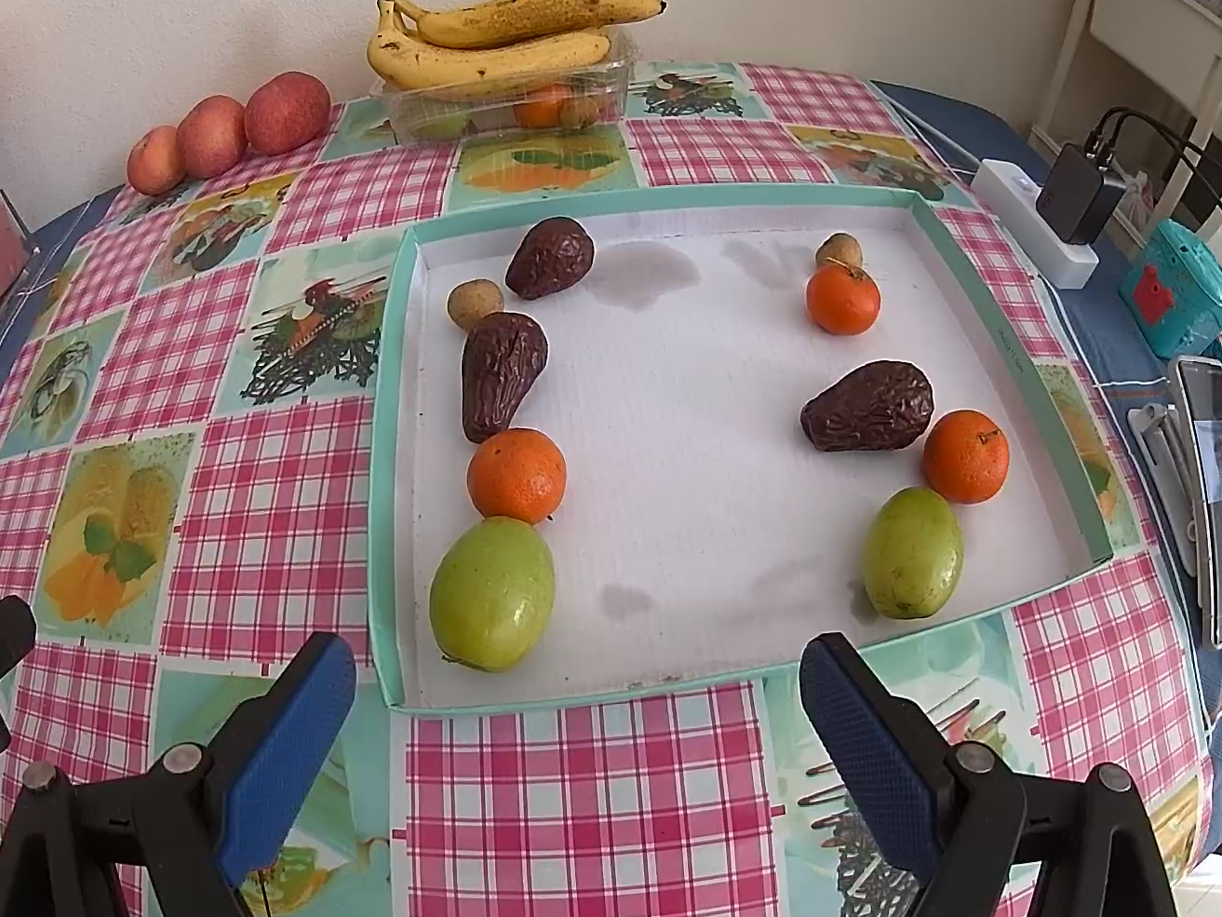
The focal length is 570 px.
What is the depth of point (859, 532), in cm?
20.2
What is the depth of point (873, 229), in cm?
28.1
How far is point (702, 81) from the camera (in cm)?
39.5
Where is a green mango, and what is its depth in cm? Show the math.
Pixel: (495, 577)
Edges: (468, 666), (517, 519)
Size in pixels = sqrt((517 - 468)^2 + (666 - 519)^2) = 155 px
Physical size ≈ 4.9 cm
Distance from the camera = focal length * physical size / size in pixels = 570 * 4.9 / 155 = 18.0 cm
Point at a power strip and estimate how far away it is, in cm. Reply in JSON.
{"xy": [1002, 186], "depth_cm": 28.9}
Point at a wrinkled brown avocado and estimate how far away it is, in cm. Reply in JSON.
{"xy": [879, 405], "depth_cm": 19.5}
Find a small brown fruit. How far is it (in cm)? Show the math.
Pixel: (475, 300)
Edges: (450, 317), (497, 286)
Size in pixels = sqrt((497 - 450)^2 + (317 - 286)^2) = 56 px
Physical size ≈ 2.5 cm
Distance from the camera = focal length * physical size / size in pixels = 570 * 2.5 / 56 = 25.4 cm
